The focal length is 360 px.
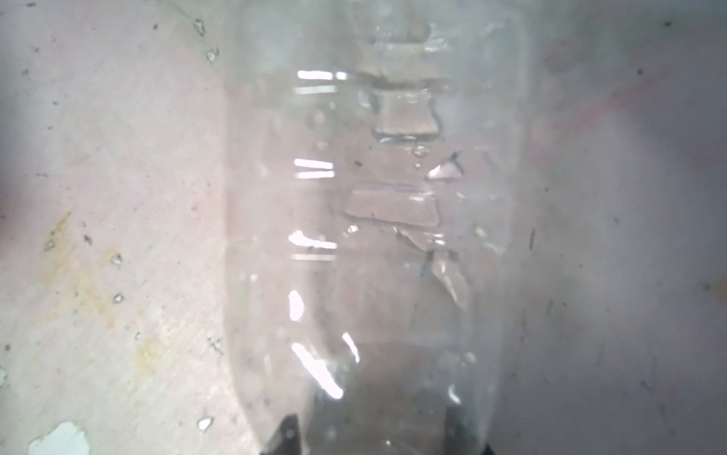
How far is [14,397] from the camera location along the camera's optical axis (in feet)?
0.375

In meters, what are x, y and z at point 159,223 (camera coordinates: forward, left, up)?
(0.110, 0.061, 0.001)

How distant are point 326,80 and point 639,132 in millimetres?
84

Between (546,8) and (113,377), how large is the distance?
0.158 meters

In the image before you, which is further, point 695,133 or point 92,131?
point 92,131

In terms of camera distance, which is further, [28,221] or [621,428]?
[28,221]

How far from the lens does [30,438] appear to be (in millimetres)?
113

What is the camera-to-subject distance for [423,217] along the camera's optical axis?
9.9 centimetres

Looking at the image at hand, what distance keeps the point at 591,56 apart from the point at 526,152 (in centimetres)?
2.9

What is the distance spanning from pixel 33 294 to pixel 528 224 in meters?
0.149

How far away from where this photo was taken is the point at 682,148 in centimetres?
9.2

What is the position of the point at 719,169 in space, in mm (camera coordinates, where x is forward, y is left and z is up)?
(91, -91, 14)

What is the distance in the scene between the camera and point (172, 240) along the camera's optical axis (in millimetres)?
109

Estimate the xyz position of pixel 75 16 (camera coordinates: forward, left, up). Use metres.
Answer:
(0.115, 0.091, 0.062)

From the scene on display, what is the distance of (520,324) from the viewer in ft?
0.314

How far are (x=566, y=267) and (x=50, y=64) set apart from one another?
164mm

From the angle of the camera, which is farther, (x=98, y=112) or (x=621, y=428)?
(x=98, y=112)

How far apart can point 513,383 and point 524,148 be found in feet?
0.190

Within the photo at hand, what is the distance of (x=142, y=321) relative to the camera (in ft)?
0.359

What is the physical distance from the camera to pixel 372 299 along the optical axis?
100 millimetres

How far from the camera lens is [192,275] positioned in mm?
108
